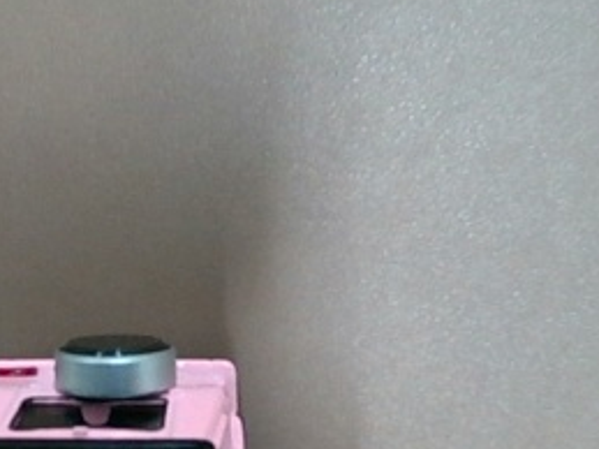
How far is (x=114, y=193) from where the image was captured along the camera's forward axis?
0.581 ft

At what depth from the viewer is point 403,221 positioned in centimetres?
18.1

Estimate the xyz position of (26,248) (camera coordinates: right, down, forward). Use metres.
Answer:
(-0.055, 0.005, 0.177)

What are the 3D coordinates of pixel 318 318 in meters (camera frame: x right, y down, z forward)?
(0.003, 0.019, 0.182)

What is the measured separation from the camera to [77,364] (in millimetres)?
138

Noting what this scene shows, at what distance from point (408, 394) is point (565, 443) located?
3.2 cm

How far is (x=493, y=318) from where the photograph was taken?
183 millimetres

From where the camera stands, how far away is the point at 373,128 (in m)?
0.18

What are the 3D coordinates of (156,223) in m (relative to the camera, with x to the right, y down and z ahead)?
(-0.029, 0.000, 0.179)

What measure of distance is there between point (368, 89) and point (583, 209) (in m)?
0.05

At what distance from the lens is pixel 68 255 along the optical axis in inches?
7.01

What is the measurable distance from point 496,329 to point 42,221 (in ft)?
0.30

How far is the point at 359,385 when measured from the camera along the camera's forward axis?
7.20 inches

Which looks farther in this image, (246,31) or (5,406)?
(246,31)

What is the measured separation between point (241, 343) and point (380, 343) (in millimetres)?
27

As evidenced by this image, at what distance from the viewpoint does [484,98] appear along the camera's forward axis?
0.18 m

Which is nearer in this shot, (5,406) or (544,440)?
(5,406)

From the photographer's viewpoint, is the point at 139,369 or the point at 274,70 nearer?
the point at 139,369

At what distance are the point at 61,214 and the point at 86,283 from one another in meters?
0.01

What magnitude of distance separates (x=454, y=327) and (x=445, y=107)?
43 millimetres

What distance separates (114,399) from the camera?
0.450 feet
